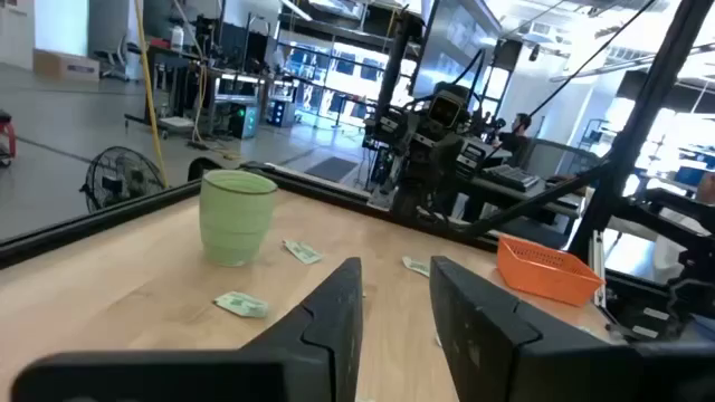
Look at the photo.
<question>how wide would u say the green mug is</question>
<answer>0.079 metres</answer>
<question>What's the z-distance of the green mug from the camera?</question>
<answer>0.405 metres</answer>
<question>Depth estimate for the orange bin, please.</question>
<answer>0.579 metres</answer>
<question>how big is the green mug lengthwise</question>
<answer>0.122 metres</answer>
